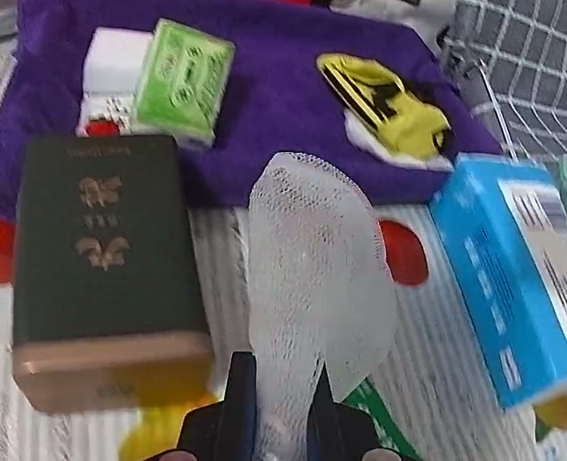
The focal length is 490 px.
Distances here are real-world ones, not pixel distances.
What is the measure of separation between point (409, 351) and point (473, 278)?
0.065 metres

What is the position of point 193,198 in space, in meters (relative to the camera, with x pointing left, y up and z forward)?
(0.052, 0.019, 0.281)

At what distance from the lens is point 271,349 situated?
10.8cm

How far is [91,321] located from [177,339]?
33 millimetres

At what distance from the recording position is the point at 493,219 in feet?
0.900

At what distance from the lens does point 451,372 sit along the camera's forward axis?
0.889ft

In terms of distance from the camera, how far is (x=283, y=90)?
0.376m

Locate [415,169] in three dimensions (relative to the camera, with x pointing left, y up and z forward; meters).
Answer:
(-0.087, 0.040, 0.314)

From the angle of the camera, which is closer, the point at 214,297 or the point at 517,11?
the point at 214,297

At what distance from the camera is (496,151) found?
35.3cm

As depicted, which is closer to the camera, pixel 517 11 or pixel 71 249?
pixel 71 249

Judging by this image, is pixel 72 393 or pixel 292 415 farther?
pixel 72 393

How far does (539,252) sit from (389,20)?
288 millimetres

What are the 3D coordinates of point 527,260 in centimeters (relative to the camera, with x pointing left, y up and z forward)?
(-14.2, -1.7, 26.0)

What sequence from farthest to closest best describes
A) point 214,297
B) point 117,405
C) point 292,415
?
1. point 214,297
2. point 117,405
3. point 292,415

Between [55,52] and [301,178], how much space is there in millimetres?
253

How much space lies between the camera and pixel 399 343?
0.275 meters

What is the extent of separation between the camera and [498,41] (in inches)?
16.15

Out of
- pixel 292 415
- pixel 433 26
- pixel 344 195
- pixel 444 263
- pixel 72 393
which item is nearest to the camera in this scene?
pixel 292 415

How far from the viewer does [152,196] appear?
8.33 inches

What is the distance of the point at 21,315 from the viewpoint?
165 mm

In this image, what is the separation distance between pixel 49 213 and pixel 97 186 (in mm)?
26
